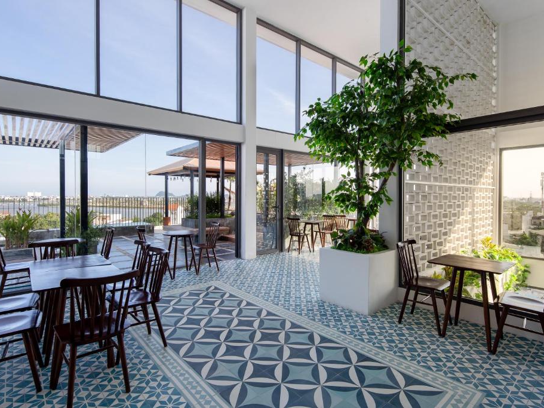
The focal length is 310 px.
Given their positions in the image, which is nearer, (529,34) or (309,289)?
(309,289)

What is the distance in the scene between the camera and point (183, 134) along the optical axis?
221 inches

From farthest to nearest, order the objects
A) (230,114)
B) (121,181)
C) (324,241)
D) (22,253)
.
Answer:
(324,241), (230,114), (121,181), (22,253)

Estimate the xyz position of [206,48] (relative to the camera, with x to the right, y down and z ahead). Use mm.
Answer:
(-1253, -2999, 5941)

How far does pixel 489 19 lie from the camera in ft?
18.5

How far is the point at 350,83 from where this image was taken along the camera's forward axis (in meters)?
3.87

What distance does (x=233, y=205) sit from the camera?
653 cm

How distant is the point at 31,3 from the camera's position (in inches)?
168

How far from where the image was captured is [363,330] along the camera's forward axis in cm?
313

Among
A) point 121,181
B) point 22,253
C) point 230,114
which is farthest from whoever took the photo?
point 230,114

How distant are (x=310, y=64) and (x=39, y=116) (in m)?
5.82

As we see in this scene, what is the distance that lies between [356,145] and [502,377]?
8.45 feet

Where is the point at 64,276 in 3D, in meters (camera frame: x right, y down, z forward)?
(-1.66, 0.58, 2.49)

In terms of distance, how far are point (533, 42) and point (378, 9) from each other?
2.84 meters

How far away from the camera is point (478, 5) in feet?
17.4

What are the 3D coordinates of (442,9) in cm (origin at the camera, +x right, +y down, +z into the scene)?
(257, -293, 455)

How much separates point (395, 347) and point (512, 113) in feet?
8.50

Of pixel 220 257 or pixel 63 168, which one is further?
pixel 220 257

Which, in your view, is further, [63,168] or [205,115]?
[205,115]

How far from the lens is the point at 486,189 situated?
198 inches

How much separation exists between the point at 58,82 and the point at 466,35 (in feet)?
21.0

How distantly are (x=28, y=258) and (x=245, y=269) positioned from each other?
319cm

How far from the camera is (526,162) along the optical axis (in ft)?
14.1
